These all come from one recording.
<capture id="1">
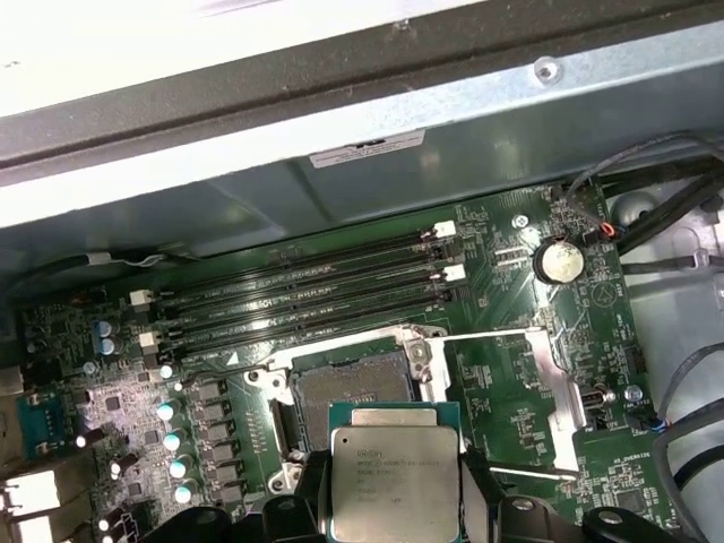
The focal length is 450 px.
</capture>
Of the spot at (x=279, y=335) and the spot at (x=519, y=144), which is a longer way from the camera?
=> The spot at (x=279, y=335).
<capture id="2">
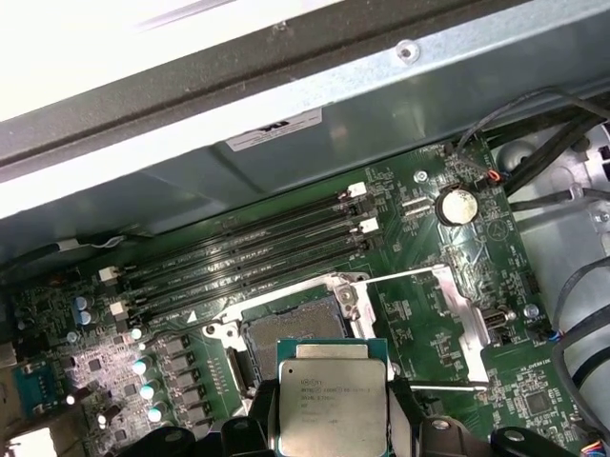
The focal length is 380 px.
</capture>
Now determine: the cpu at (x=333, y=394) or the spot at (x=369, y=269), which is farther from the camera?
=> The spot at (x=369, y=269).
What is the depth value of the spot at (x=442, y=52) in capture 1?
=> ~2.9 inches.
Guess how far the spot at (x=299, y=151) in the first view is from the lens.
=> ~3.0 inches.
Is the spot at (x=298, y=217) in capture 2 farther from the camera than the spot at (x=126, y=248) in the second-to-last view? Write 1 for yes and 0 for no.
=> 1
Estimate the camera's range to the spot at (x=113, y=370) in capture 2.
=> ~8.9 inches.
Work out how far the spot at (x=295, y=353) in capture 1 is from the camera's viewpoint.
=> ~8.8 inches.
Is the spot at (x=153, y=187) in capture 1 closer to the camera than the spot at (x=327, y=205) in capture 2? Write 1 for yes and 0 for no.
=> 1
